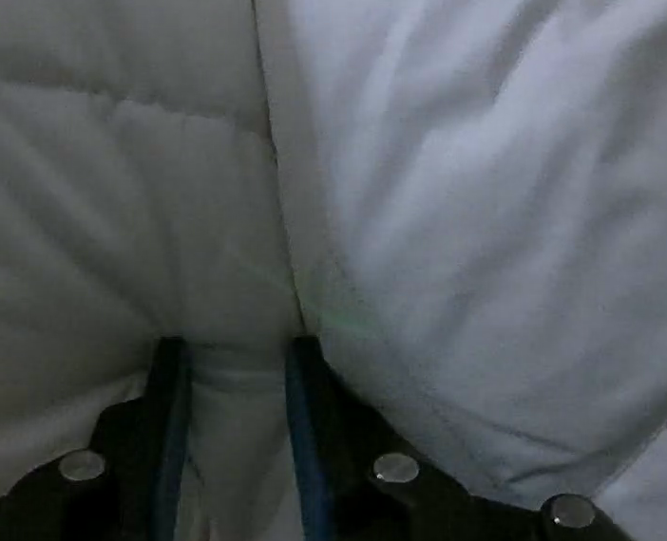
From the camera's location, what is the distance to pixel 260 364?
0.399 ft

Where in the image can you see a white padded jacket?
[525,9]

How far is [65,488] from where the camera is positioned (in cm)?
7.1

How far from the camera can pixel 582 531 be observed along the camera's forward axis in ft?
0.230

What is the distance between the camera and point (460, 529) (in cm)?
7.0

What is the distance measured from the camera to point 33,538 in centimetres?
6.2

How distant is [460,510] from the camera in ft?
0.241
